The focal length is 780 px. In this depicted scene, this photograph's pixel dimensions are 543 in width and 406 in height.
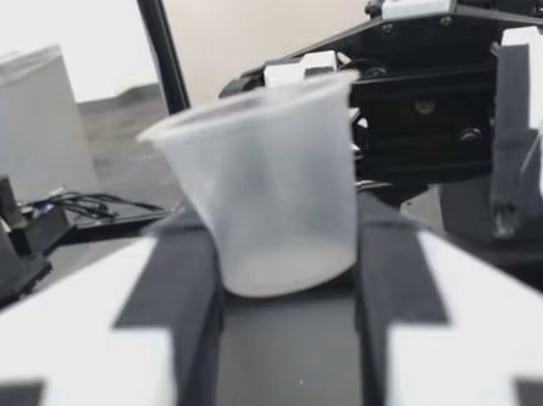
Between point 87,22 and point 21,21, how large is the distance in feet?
1.007

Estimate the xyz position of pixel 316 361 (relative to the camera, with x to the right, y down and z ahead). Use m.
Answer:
(0.031, 0.108, 0.524)

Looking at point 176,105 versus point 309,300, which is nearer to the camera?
point 309,300

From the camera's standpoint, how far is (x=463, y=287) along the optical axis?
0.266 feet

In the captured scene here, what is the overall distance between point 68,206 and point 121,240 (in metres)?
0.074

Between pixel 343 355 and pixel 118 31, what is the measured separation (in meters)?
3.340

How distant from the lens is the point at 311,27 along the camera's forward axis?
81.2 cm

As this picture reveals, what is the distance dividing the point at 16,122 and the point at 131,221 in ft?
9.191

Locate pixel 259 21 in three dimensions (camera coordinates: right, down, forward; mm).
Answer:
(-13, -189, 812)

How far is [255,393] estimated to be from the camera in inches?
19.71

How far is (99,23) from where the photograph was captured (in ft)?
11.922

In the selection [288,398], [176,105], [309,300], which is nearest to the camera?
[288,398]

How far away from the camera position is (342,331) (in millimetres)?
560

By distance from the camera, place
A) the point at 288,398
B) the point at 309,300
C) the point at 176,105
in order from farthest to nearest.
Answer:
the point at 176,105, the point at 309,300, the point at 288,398

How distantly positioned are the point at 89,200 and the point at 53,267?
11.3 cm

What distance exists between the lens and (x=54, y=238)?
0.865 metres

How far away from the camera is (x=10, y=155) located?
3533mm

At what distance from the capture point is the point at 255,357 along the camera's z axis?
0.548m

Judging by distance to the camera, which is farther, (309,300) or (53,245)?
(53,245)

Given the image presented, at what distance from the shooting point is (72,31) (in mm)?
3653

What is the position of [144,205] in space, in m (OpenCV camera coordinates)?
(-0.156, 0.003, 0.958)

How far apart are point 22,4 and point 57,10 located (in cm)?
16.3
